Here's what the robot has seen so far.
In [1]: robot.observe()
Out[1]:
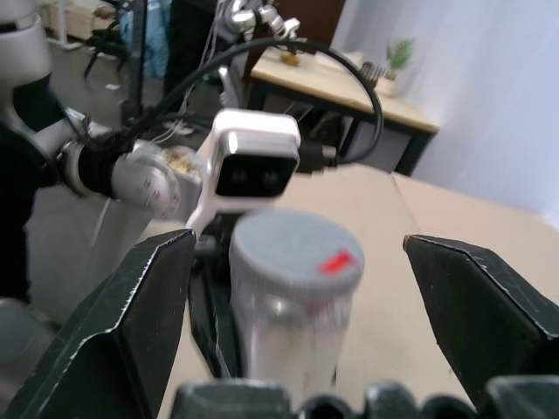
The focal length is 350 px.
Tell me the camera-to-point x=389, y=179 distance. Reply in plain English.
Maybe 698 millimeters.
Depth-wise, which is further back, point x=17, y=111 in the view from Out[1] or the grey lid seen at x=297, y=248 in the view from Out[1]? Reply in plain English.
Point x=17, y=111 in the view from Out[1] is farther.
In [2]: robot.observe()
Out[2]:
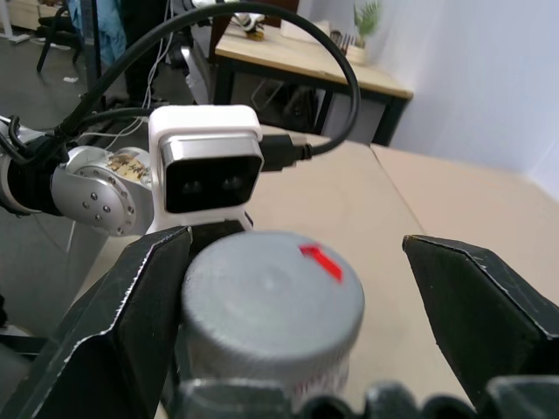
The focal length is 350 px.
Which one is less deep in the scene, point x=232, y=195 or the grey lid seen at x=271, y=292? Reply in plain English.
That's the grey lid seen at x=271, y=292.
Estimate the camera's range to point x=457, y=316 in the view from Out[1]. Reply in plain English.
Roughly 79 millimeters.
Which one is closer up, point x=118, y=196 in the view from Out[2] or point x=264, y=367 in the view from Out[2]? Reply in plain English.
Point x=264, y=367 in the view from Out[2] is nearer the lens.
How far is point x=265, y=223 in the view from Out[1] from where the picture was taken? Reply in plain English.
The camera is 127 millimeters from point x=265, y=223 in the view from Out[1].
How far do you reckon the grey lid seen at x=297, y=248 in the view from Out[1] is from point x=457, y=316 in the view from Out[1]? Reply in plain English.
52 millimeters or so.
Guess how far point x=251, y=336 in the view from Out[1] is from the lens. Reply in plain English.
Depth: 115 millimeters.
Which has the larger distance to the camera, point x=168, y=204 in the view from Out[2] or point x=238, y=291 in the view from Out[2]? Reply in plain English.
Point x=168, y=204 in the view from Out[2] sits farther back.
